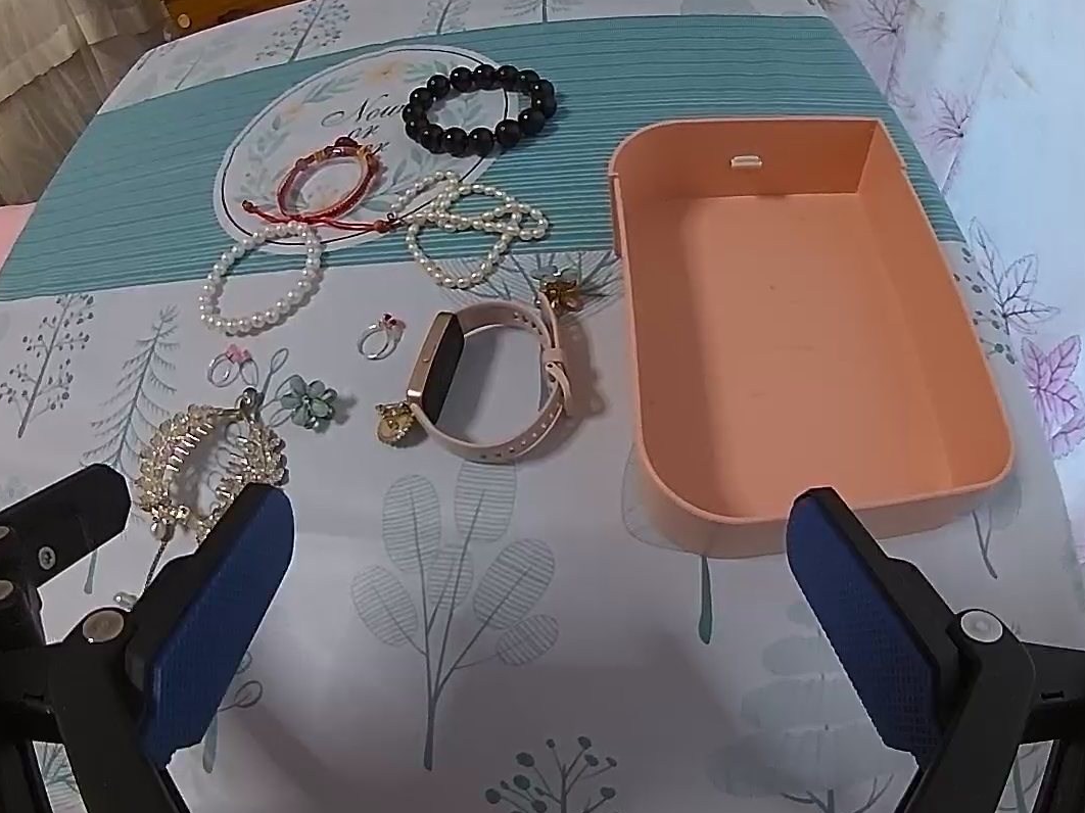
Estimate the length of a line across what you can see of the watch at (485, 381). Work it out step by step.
Real size ≈ 6.3 cm
Endpoints: (407, 385), (567, 377)
Size in the image = sqrt((567 - 407)^2 + (385 - 377)^2) = 160 px
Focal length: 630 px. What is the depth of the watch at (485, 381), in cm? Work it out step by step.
Depth = focal length * real size / size in the image = 630 * 6.3 / 160 = 24.8 cm
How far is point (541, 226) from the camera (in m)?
0.311
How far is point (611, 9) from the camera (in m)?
0.443
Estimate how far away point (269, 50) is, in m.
0.502
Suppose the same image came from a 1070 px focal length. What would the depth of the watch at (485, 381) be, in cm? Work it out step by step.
Depth = focal length * real size / size in the image = 1070 * 6.3 / 160 = 42.1 cm
